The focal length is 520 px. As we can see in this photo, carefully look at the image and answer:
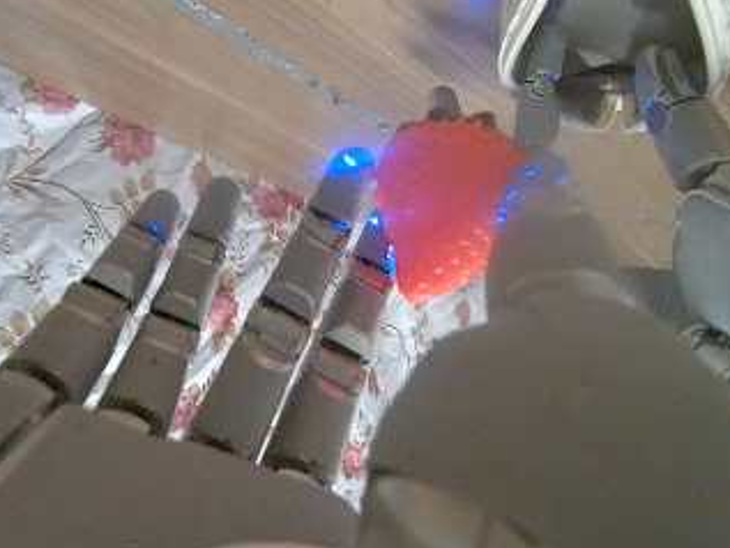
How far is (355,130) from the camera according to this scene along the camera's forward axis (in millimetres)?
473

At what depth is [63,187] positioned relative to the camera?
49.0 cm

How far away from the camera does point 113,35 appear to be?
1.205ft

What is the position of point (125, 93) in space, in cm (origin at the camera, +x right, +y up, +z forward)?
(-22.9, 15.9, 46.8)

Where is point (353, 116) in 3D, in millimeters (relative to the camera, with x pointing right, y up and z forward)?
(-14, 120, 450)

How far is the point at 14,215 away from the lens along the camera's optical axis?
45.8 centimetres

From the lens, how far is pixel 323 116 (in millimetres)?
457

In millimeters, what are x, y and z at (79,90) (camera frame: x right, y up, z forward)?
(-282, 168, 477)

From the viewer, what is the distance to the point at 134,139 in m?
0.547

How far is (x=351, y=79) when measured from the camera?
15.24 inches

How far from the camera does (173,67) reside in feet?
1.325

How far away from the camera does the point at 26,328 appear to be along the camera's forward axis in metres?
0.459

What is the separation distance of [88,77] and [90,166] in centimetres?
10.0
